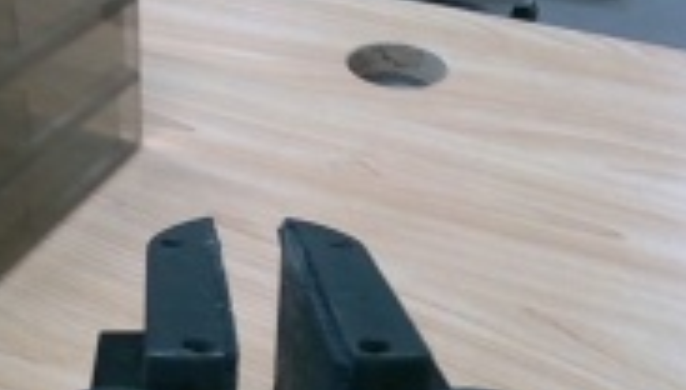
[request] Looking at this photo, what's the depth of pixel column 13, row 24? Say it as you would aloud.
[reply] twenty-three centimetres
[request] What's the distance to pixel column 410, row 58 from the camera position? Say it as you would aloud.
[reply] forty-three centimetres
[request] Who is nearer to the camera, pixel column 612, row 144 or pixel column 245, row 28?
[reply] pixel column 612, row 144
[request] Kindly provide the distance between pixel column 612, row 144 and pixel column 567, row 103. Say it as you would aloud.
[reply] four centimetres
